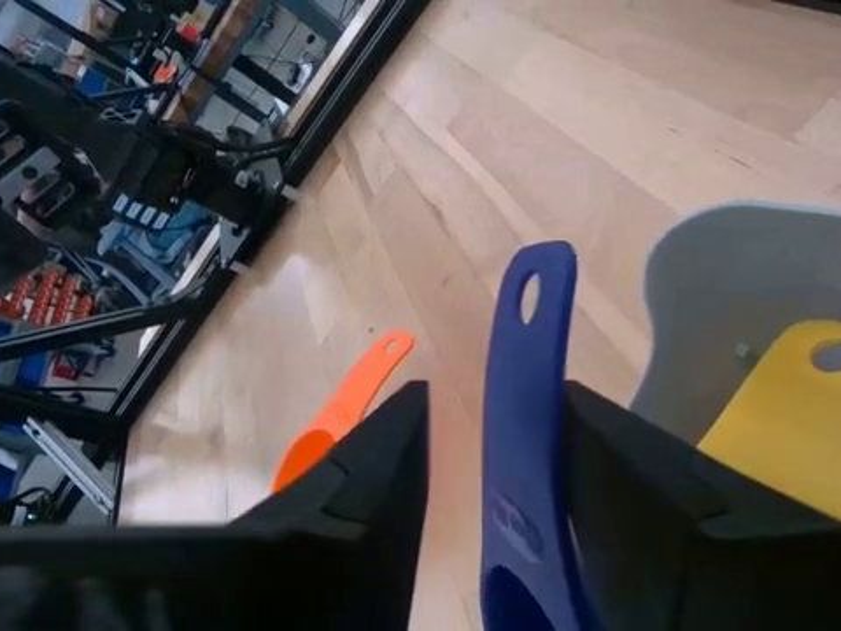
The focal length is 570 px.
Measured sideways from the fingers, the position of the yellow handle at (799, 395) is 7.5cm right.
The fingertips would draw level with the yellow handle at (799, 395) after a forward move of 2.5cm.
